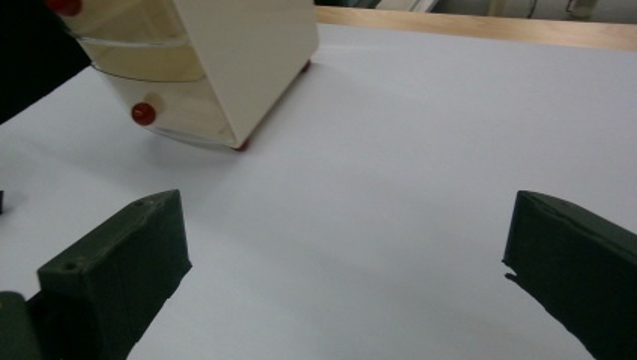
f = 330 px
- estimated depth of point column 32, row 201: 28.8 centimeters
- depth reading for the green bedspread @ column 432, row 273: not visible
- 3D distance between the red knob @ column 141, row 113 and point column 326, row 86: 16.6 centimeters
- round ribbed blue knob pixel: not found
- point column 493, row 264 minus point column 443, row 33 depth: -16.5 centimeters
